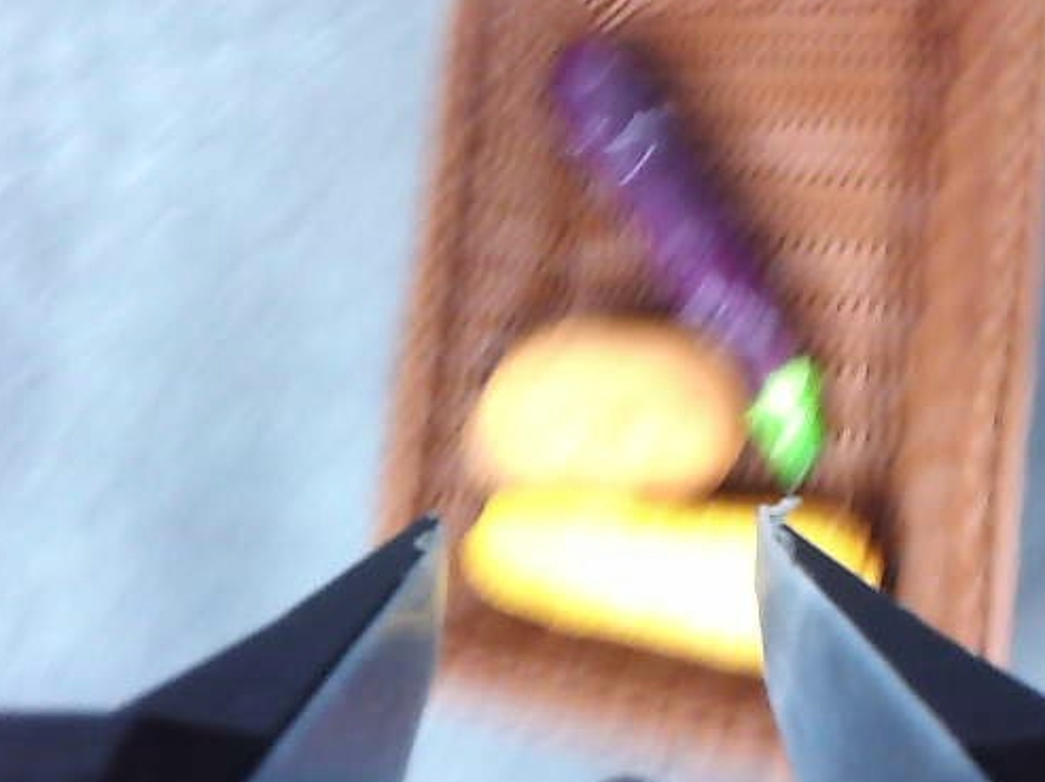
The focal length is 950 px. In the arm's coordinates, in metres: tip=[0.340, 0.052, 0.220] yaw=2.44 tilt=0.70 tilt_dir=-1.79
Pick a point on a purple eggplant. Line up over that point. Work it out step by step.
Purple eggplant: pixel (675, 229)
Where the gripper would land: (834, 564)
Error right in the picture ≈ -0.036 m
Error up in the picture ≈ 0.101 m
Picture right, in the arm's axes = (cos(yaw), sin(yaw)) = (cos(2.44), sin(2.44)) = (-0.764, 0.645)
Picture up, in the arm's axes = (-sin(yaw), cos(yaw)) = (-0.645, -0.764)
Move = error right × picture right + error up × picture up = -0.036 × (-0.764, 0.645) + 0.101 × (-0.645, -0.764) = (-0.038, -0.100) m
New position = tip + move = (0.340, 0.052) + (-0.038, -0.100) = (0.302, -0.048) m
Length of the move = √((-0.038)² + (-0.100)²) = 0.107 m
Lined up to begin with (within 0.02 m)? 0.107 ≥ 0.02, so no
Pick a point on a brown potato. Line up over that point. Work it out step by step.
Brown potato: pixel (605, 407)
Where the gripper would land: (834, 564)
Error right in the picture ≈ -0.054 m
Error up in the picture ≈ 0.044 m
Picture right, in the arm's axes = (cos(yaw), sin(yaw)) = (cos(2.44), sin(2.44)) = (-0.764, 0.645)
Picture up, in the arm's axes = (-sin(yaw), cos(yaw)) = (-0.645, -0.764)
Move = error right × picture right + error up × picture up = -0.054 × (-0.764, 0.645) + 0.044 × (-0.645, -0.764) = (0.013, -0.068) m
New position = tip + move = (0.340, 0.052) + (0.013, -0.068) = (0.353, -0.016) m
Length of the move = √(0.013² + (-0.068)²) = 0.069 m
Lined up to begin with (within 0.02 m)? 0.069 ≥ 0.02, so no
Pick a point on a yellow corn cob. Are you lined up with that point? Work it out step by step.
Yellow corn cob: pixel (653, 579)
Where the gripper would land: (834, 564)
Error right in the picture ≈ -0.046 m
Error up in the picture ≈ -0.006 m
Picture right, in the arm's axes = (cos(yaw), sin(yaw)) = (cos(2.44), sin(2.44)) = (-0.764, 0.645)
Picture up, in the arm's axes = (-sin(yaw), cos(yaw)) = (-0.645, -0.764)
Move = error right × picture right + error up × picture up = -0.046 × (-0.764, 0.645) + (-0.006) × (-0.645, -0.764) = (0.039, -0.025) m
New position = tip + move = (0.340, 0.052) + (0.039, -0.025) = (0.379, 0.027) m
Length of the move = √(0.039² + (-0.025)²) = 0.046 m
Lined up (within 0.02 m)? 0.046 ≥ 0.02, so no
